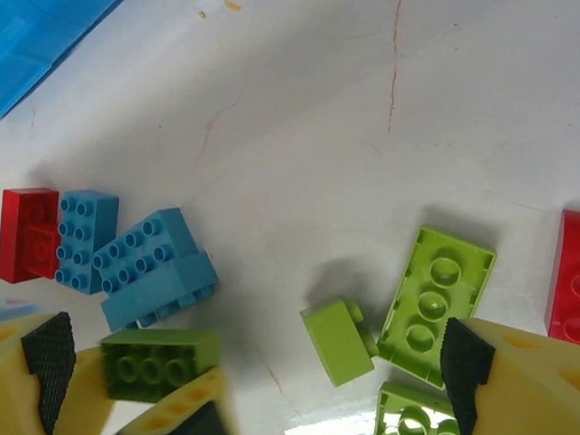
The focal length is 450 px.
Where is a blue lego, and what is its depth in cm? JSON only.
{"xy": [87, 227], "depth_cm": 28.6}
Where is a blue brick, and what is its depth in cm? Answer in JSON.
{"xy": [179, 284], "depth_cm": 24.0}
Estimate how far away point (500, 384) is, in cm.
7.4
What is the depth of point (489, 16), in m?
0.190
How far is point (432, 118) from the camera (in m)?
0.202
